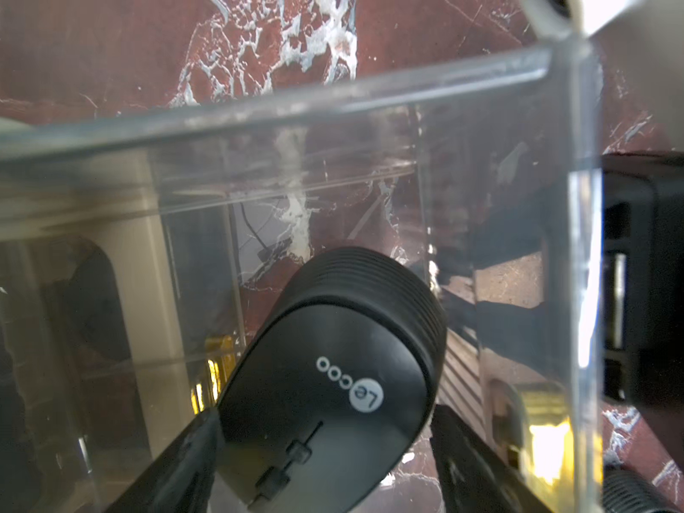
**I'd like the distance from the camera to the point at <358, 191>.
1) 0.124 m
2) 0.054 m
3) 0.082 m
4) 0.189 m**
4

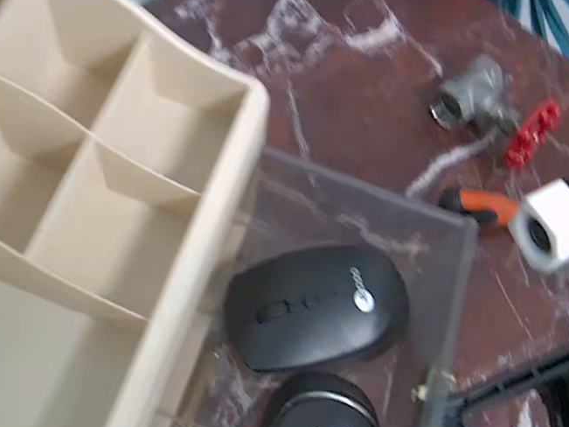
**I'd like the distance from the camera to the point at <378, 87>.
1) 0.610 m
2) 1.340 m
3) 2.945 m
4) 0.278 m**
1

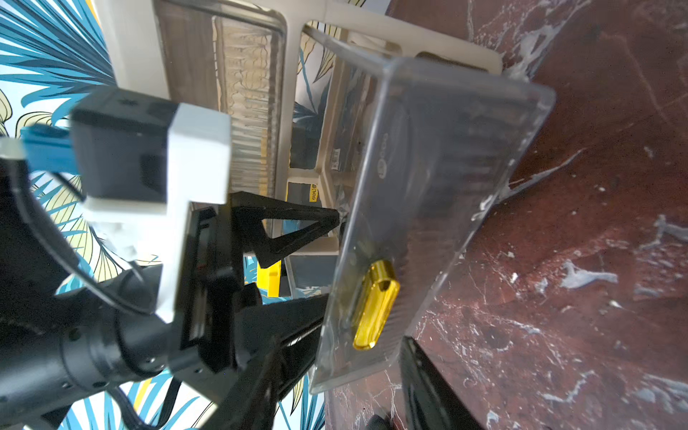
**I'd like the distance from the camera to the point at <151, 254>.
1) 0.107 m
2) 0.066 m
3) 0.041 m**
1

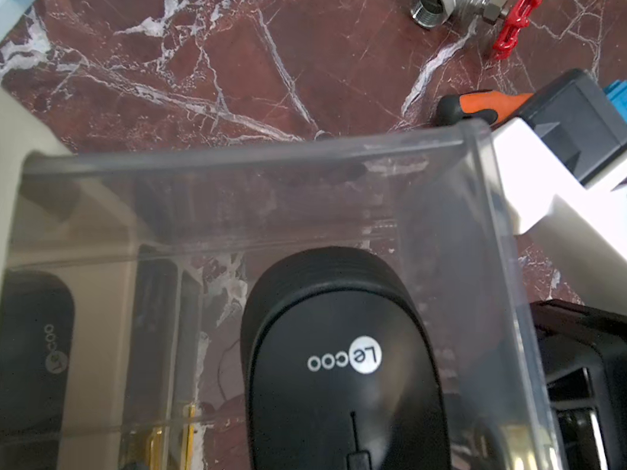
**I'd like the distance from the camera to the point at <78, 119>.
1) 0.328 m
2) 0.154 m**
1

